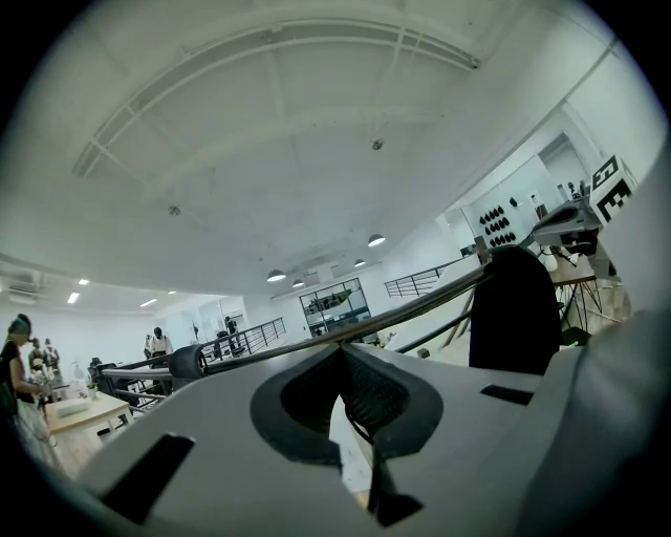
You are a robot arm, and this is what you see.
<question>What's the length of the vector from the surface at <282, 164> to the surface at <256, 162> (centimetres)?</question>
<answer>43.0 centimetres</answer>
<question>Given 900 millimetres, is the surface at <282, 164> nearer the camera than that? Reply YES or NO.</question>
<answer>NO</answer>
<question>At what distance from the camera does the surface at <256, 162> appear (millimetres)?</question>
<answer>2057 millimetres</answer>
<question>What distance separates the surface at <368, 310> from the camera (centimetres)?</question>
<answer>724.5 centimetres</answer>
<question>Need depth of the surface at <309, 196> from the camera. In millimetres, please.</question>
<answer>3198 millimetres</answer>
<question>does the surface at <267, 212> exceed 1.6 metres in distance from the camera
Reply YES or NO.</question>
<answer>YES</answer>
